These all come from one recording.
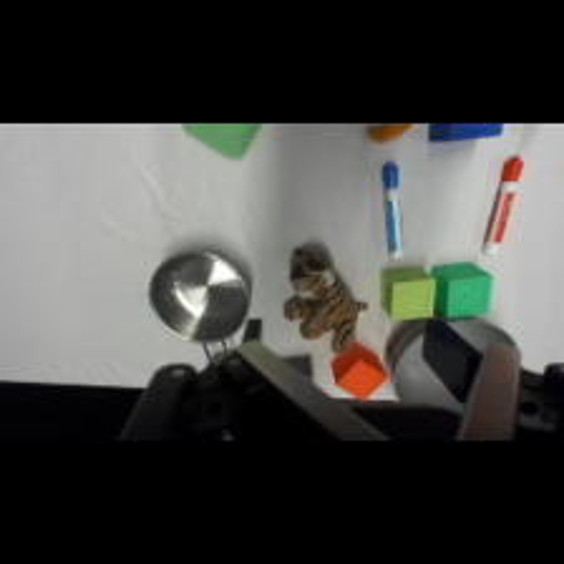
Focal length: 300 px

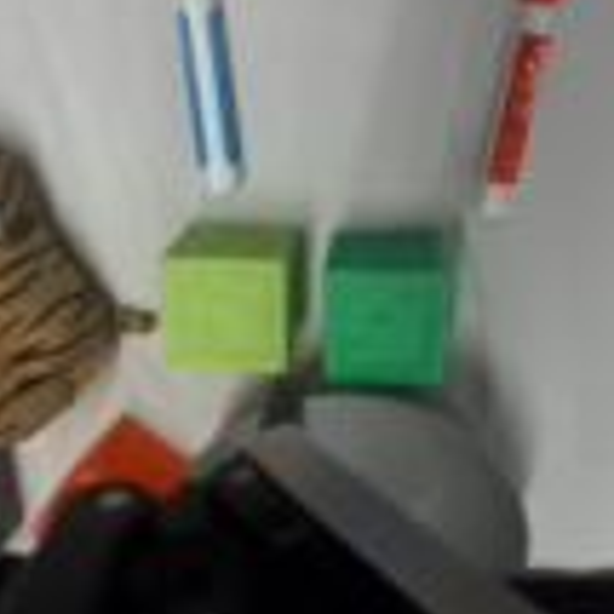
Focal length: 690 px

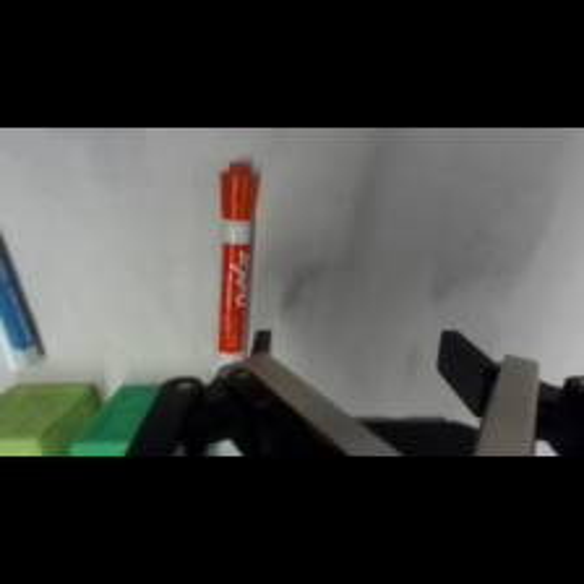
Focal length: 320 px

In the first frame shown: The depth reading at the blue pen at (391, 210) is 39.0 centimetres.
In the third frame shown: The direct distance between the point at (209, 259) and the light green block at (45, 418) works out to 12.6 centimetres.
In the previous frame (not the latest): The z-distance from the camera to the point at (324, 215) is 34.1 centimetres.
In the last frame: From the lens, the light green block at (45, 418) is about 17.5 centimetres away.
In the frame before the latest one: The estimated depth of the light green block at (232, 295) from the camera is 30.5 centimetres.
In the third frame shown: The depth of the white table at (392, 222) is 17.8 centimetres.
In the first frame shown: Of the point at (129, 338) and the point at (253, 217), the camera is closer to the point at (253, 217).
